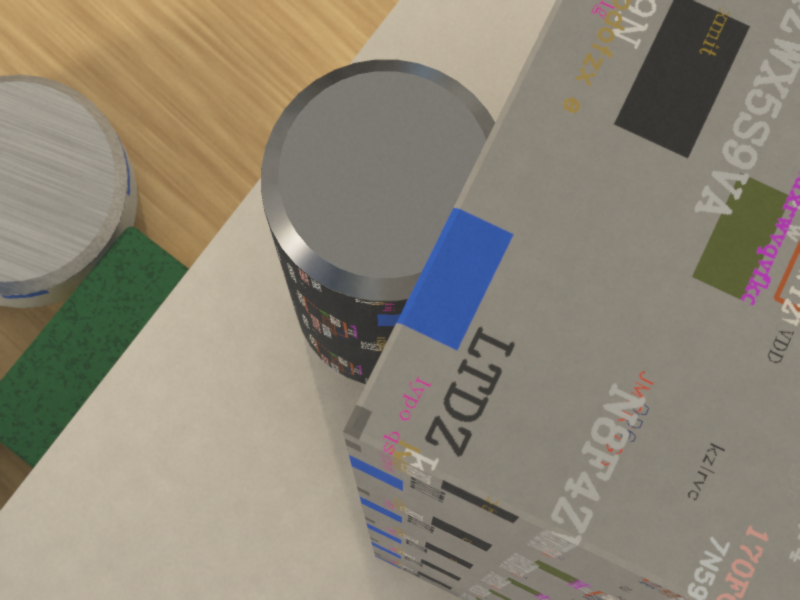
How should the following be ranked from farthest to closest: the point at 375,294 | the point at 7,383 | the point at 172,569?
the point at 7,383 → the point at 172,569 → the point at 375,294

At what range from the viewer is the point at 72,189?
65.7 cm

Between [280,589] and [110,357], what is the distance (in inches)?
7.45

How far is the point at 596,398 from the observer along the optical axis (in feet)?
0.665

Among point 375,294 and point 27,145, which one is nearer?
point 375,294

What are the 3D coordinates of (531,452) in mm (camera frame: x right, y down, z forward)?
(15, 17, 201)

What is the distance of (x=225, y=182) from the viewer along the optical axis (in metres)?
0.694

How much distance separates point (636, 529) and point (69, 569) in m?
0.315

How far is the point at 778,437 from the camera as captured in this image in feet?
0.662

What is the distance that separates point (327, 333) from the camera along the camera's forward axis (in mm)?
434

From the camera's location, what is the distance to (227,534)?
1.607ft

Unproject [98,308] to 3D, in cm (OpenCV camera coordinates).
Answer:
(-11.2, 0.3, 65.5)

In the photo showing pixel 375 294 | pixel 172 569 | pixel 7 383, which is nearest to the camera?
pixel 375 294

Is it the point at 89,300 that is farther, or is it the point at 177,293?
the point at 89,300

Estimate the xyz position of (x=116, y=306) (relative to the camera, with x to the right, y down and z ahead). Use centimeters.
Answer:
(-10.5, 0.2, 65.5)

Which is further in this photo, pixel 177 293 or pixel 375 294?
pixel 177 293

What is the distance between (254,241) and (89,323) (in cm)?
16.7

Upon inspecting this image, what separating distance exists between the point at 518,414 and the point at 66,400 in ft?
1.531

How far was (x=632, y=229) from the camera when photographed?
0.206m

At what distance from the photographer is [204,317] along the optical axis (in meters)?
0.502

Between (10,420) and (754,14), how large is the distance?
0.479 m

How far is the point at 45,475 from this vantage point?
49.3 centimetres

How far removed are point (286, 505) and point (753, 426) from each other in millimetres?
301
